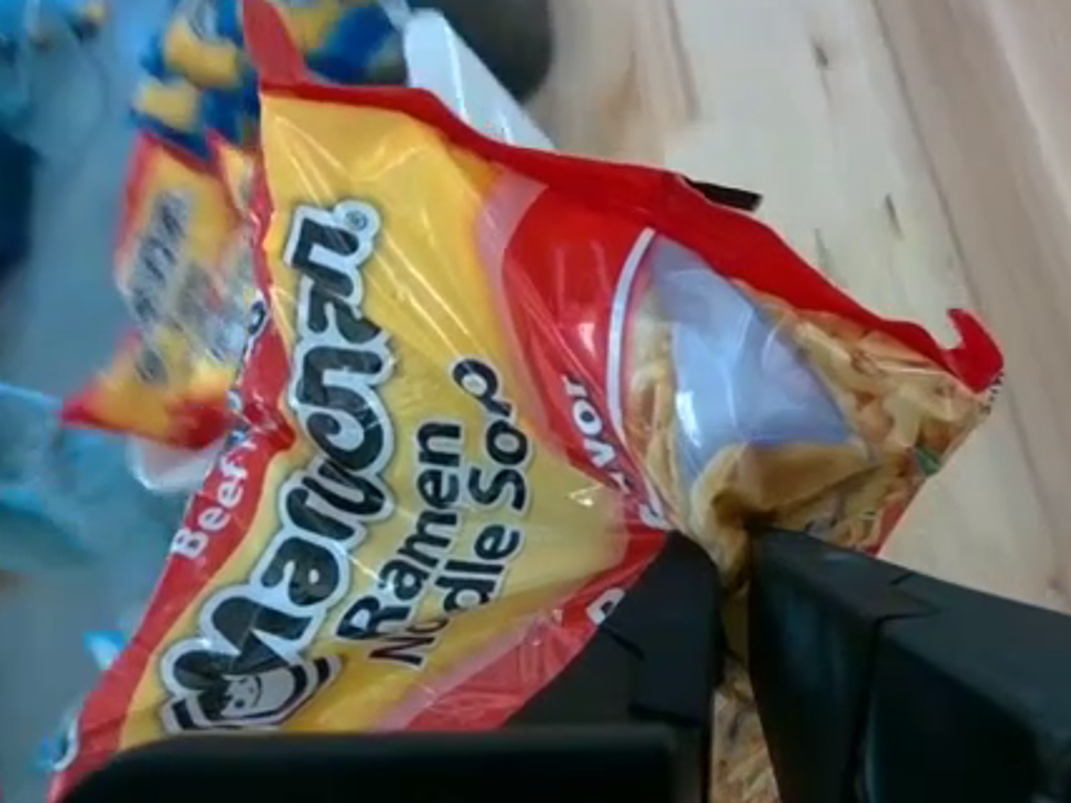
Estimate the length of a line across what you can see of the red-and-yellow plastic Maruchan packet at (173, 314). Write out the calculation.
True span ≈ 11.9 cm
Opposite edges: (141, 436), (213, 167)
Apparent span = sqrt((213 - 141)^2 + (436 - 167)^2) = 278 px
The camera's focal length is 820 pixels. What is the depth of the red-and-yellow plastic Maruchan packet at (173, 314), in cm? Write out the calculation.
Depth = focal length * true span / apparent span = 820 * 11.9 / 278 = 35.1 cm
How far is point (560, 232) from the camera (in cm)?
11.4
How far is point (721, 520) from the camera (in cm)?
10.3
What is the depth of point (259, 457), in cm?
12.3
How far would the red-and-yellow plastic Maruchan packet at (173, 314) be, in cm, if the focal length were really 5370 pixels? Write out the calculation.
Depth = focal length * true span / apparent span = 5370 * 11.9 / 278 = 229.9 cm
